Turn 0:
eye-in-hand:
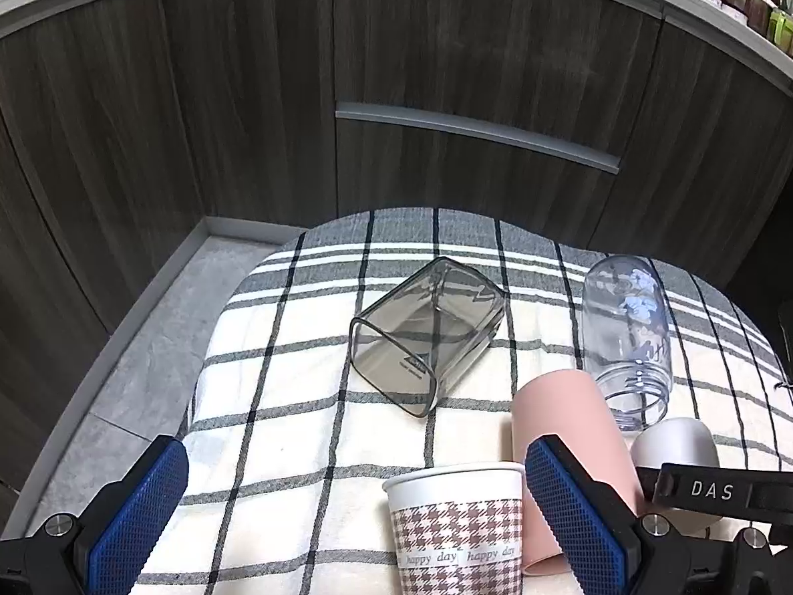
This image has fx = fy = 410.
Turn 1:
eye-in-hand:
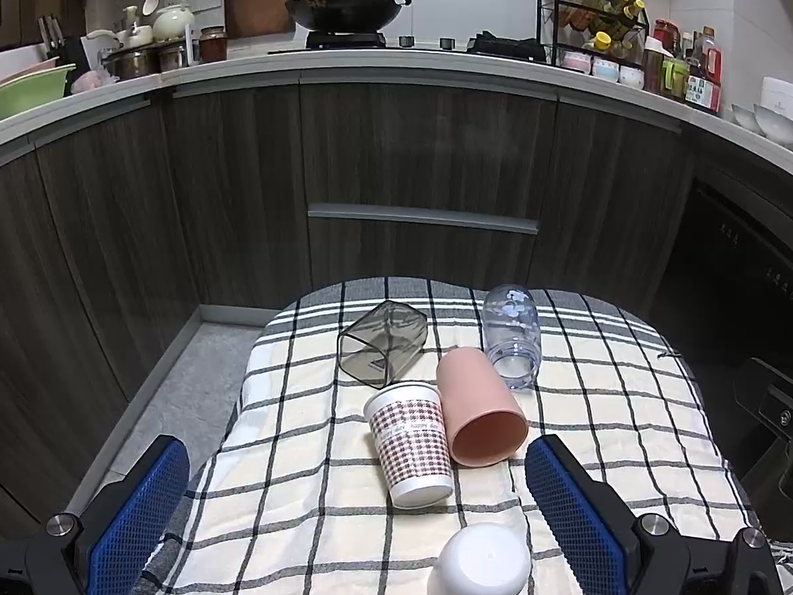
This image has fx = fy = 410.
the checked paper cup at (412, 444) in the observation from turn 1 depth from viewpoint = 0.314 metres
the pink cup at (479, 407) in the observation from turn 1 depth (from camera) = 0.328 metres
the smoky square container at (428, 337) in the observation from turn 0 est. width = 0.105 metres
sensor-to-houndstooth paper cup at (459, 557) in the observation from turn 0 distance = 0.148 metres
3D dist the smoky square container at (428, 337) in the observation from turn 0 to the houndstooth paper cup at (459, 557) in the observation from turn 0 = 0.124 metres
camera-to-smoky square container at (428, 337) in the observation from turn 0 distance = 0.233 metres
